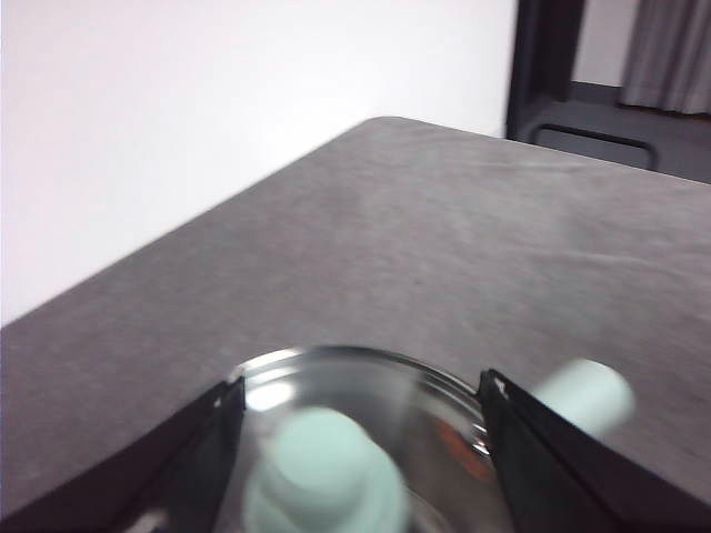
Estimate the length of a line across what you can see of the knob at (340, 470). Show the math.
Real size: about 4.9 cm
Edges: (250, 470), (398, 470)
Size in the image = 398 - 250 = 148 px
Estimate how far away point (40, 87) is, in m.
0.423
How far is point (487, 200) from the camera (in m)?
0.620
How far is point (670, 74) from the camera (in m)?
2.644
